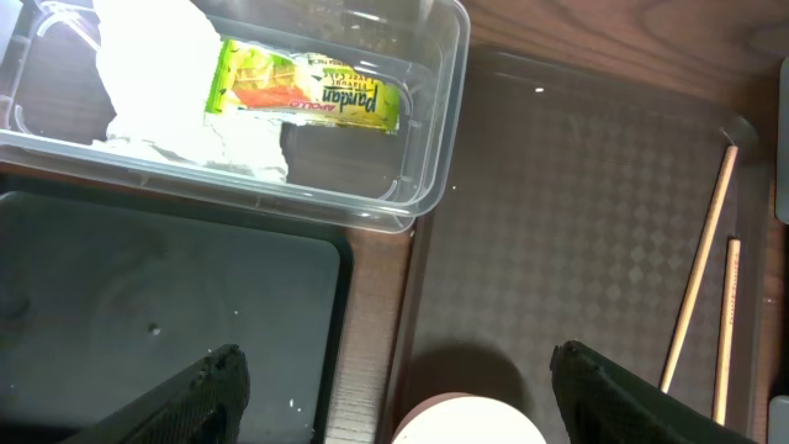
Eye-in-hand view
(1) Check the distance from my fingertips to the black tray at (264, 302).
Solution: The black tray at (264, 302) lies roughly 230mm from the fingertips.
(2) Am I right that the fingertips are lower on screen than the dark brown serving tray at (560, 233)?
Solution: Yes.
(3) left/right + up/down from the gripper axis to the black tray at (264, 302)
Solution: To line the gripper up with the black tray at (264, 302) in its own frame, it should move 100mm left and 114mm down.
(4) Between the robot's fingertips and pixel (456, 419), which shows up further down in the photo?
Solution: In the photo, pixel (456, 419) appears further down.
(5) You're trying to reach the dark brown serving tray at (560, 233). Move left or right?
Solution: Relative to my fingers, the dark brown serving tray at (560, 233) is on my right.
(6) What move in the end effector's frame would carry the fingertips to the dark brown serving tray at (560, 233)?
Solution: The TCP reaches the dark brown serving tray at (560, 233) after a tool-frame translation of 136mm right, 83mm down and 226mm forward.
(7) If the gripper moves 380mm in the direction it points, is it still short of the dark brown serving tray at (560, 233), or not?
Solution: no
